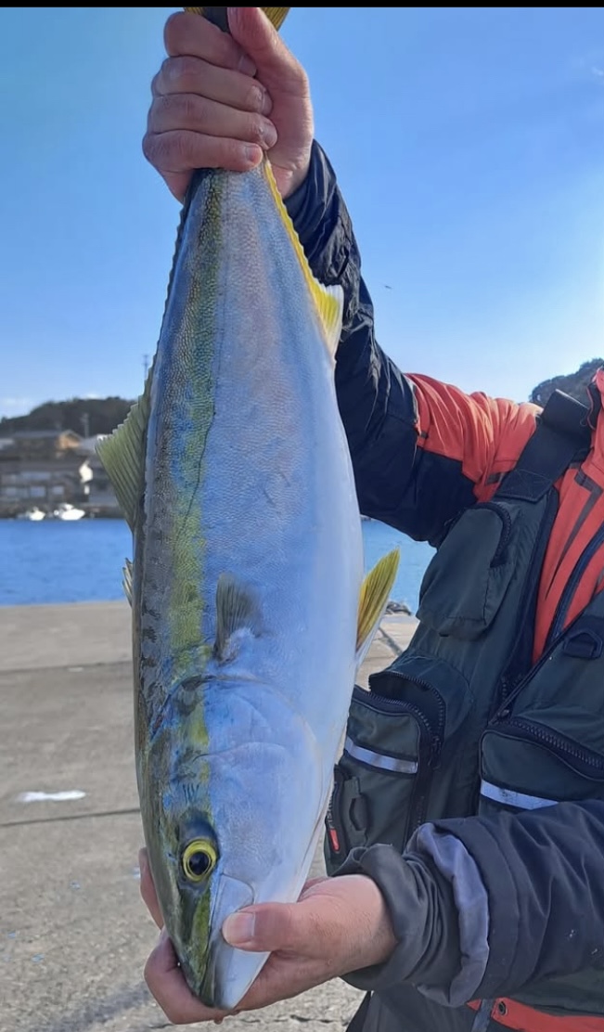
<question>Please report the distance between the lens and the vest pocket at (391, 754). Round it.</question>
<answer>About 29 in.</answer>
